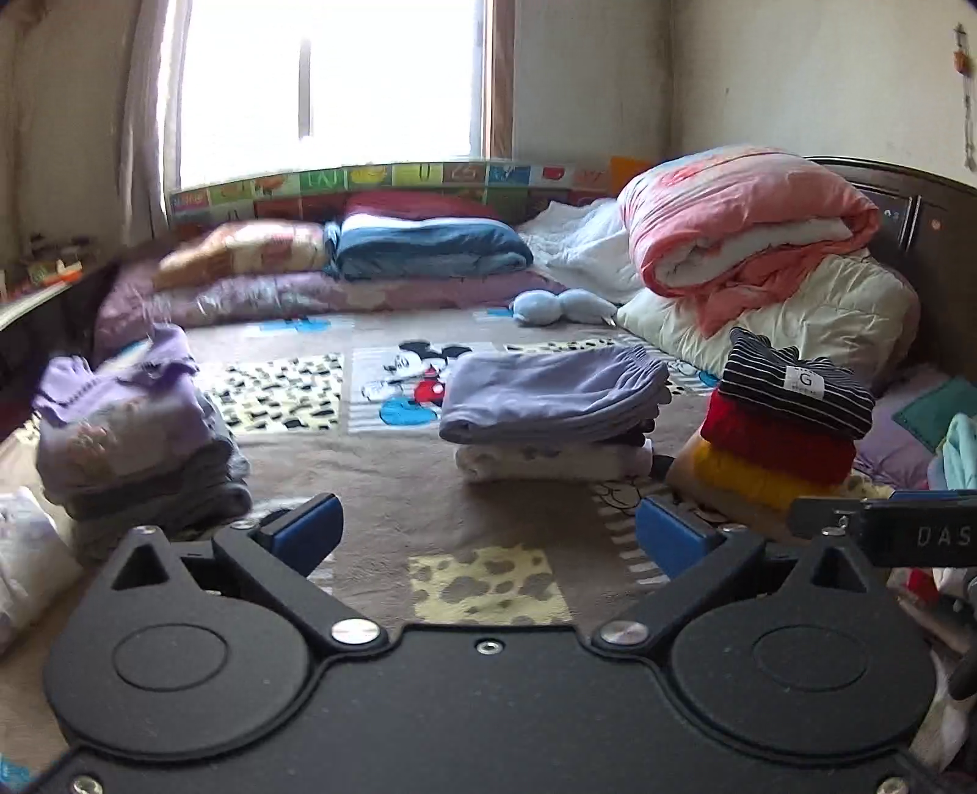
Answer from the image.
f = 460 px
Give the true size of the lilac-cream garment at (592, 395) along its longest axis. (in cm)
26.7
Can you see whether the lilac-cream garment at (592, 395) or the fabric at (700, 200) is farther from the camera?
fabric
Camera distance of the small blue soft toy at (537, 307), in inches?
42.4
